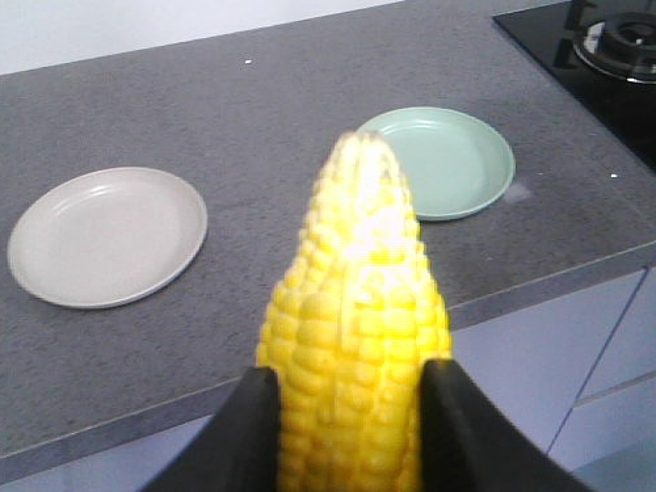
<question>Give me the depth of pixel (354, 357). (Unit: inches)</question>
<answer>4.4 inches.</answer>
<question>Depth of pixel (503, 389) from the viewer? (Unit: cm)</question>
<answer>83.8 centimetres.</answer>
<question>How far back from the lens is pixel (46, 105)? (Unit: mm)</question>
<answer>876 millimetres.</answer>
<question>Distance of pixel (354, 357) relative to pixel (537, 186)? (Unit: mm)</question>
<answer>699 millimetres.</answer>
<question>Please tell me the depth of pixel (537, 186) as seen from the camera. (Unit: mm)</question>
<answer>760 millimetres.</answer>
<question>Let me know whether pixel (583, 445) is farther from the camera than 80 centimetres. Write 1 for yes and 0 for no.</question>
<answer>1</answer>
